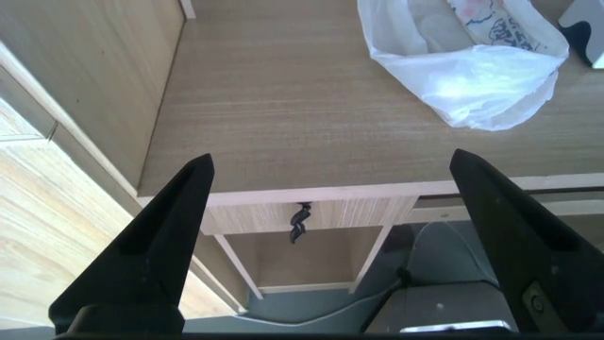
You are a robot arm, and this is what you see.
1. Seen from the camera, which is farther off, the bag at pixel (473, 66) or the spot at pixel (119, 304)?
The bag at pixel (473, 66)
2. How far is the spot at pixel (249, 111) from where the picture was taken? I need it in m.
0.373 m
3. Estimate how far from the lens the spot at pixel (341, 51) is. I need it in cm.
43.7 cm
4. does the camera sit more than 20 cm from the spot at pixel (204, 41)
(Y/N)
Y
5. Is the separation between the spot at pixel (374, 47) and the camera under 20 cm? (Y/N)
N
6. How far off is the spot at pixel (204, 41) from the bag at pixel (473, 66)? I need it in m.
0.353 m
